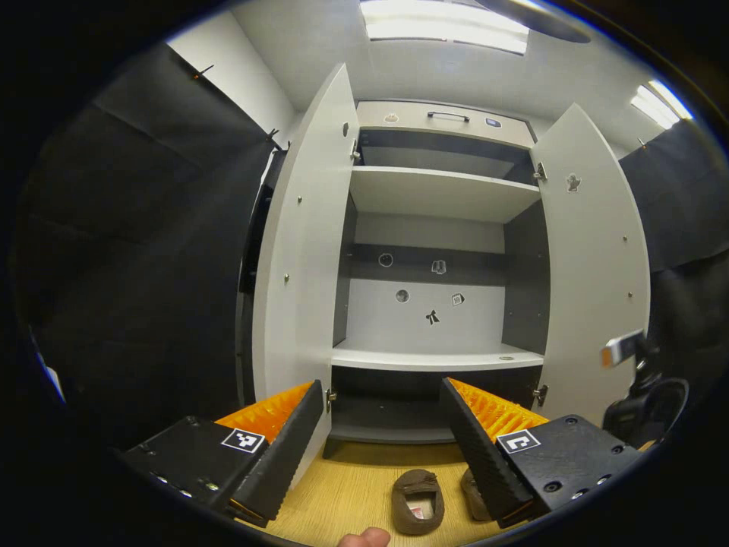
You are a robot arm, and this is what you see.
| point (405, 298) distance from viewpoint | 77.6cm |
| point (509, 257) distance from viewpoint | 69.3cm |
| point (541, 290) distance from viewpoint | 49.5cm |
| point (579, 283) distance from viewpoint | 34.3cm |
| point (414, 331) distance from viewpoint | 76.2cm |
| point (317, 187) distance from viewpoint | 31.8cm |
